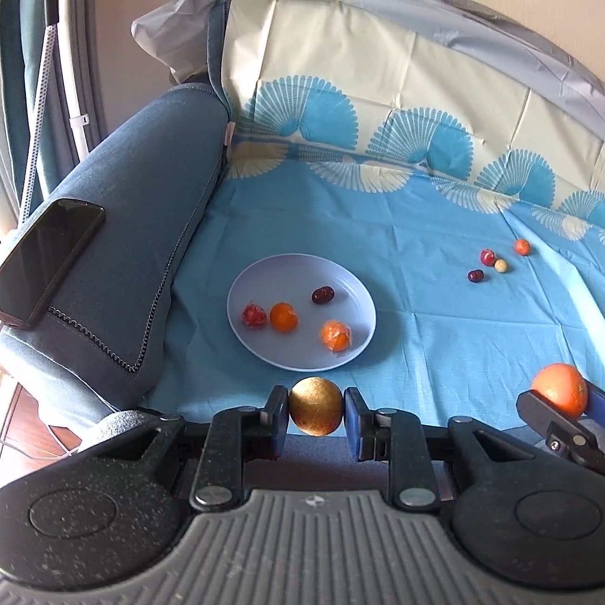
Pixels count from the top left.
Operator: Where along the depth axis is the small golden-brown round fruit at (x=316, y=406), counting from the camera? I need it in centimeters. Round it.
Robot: 13 centimeters.
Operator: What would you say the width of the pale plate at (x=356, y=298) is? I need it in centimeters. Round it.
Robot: 20 centimeters.
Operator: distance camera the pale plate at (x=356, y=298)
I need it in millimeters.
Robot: 492 millimeters.
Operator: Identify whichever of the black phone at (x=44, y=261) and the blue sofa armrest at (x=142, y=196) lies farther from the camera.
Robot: The blue sofa armrest.
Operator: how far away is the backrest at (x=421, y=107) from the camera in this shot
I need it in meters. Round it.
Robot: 0.67 meters.
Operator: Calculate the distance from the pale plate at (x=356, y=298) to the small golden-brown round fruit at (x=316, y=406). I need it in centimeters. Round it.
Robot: 37 centimeters.
